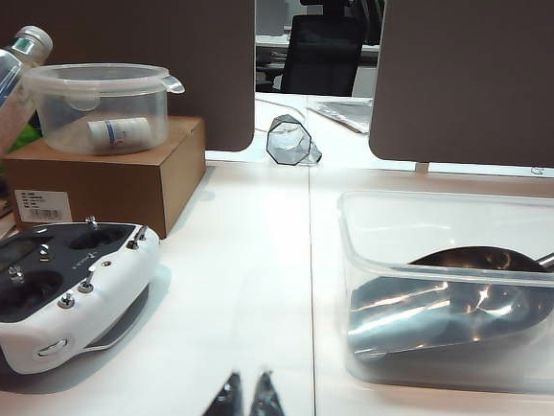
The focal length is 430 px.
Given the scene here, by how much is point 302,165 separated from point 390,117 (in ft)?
0.561

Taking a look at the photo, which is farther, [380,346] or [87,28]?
[87,28]

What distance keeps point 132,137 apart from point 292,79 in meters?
1.969

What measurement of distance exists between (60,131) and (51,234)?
13.7 cm

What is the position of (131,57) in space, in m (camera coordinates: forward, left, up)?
(0.683, 0.222, 0.230)

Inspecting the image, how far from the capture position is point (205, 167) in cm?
74.6

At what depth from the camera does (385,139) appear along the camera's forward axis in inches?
28.86

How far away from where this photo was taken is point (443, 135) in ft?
2.375

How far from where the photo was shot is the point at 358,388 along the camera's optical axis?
0.316 m

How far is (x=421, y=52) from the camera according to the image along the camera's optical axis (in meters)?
0.669

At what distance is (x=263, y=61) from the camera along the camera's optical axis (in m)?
3.298

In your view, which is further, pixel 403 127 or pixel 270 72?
pixel 270 72

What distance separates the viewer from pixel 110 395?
0.306m

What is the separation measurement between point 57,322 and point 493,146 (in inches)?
27.29

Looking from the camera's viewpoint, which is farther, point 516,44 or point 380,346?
point 516,44

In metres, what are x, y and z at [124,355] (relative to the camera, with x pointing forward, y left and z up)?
(0.341, 0.118, -0.114)

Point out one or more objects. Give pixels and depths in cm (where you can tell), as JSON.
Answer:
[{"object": "bottle", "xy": [8, 71], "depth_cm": 50.0}, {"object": "cardboard box", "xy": [104, 181], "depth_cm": 48.3}, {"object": "small lidded clear container", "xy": [99, 104]}, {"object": "scoop", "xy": [449, 312]}]

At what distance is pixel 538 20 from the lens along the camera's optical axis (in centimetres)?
63.7
